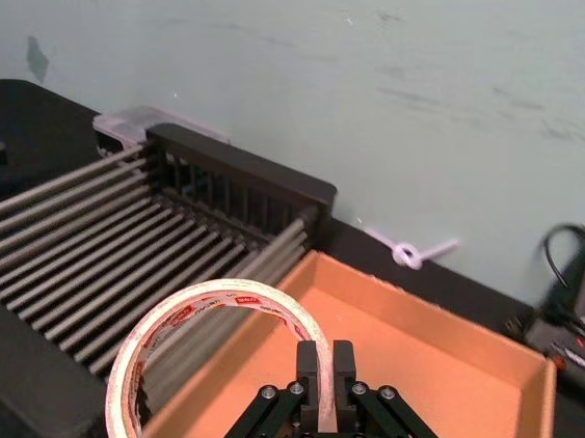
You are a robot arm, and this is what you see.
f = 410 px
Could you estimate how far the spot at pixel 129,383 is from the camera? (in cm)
17.1 cm.
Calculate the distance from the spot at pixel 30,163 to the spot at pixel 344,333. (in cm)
44.7 cm.
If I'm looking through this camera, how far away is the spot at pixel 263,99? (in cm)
46.1 cm.
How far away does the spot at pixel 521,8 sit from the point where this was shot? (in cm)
28.5 cm.
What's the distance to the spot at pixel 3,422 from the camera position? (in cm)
25.9 cm.
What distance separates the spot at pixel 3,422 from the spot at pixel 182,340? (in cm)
13.4 cm.
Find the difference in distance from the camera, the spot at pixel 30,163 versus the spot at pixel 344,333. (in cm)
18.9 cm.
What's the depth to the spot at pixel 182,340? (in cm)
23.4 cm.
